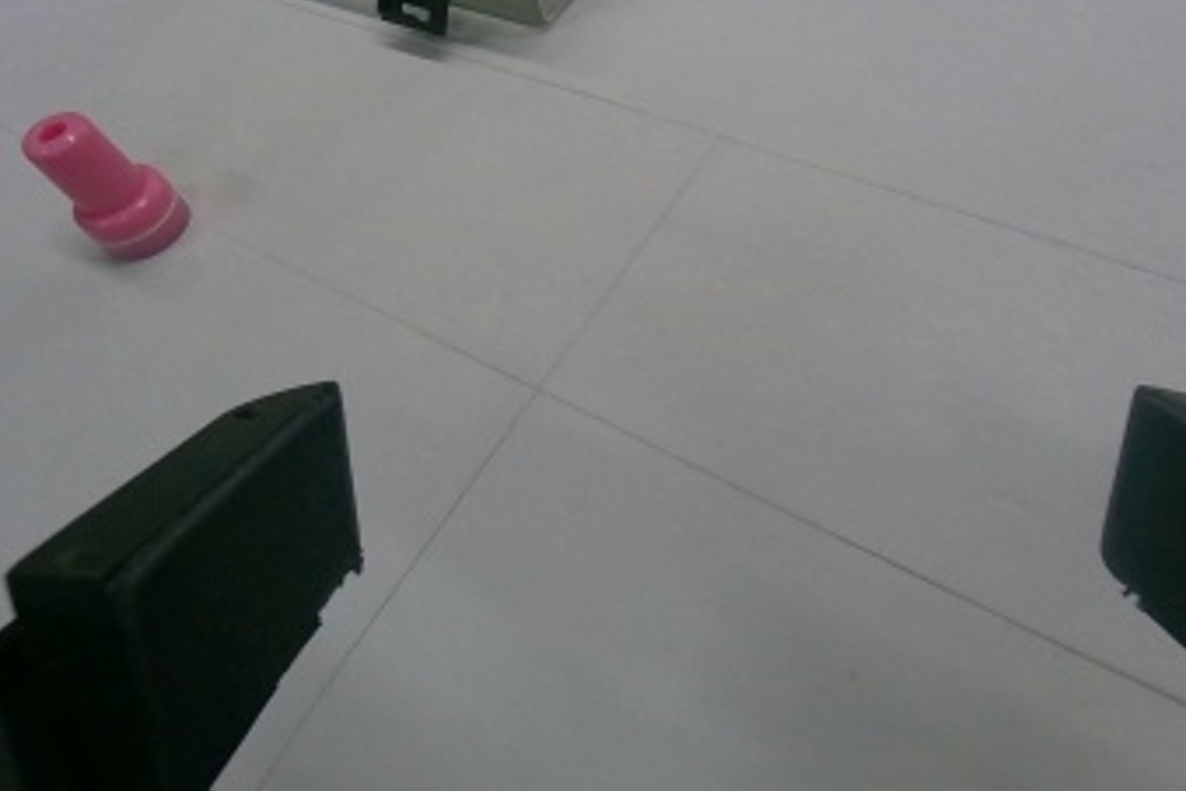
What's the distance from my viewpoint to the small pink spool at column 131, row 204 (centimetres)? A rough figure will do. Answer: 21
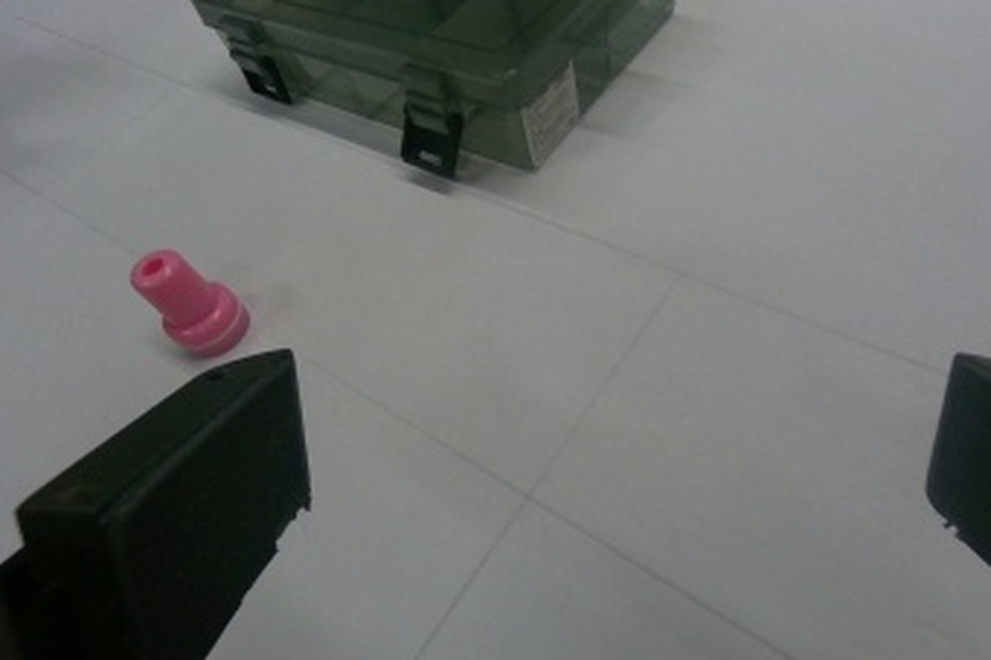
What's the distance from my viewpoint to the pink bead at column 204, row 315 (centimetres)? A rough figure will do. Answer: 22
